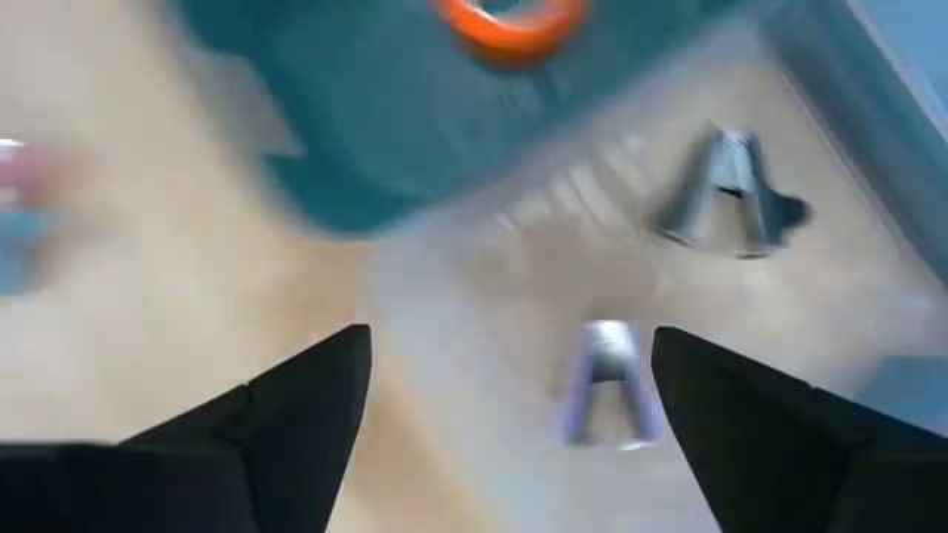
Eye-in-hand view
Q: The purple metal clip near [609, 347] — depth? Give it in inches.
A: 9.0
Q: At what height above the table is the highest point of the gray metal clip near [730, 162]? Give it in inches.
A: 0.6
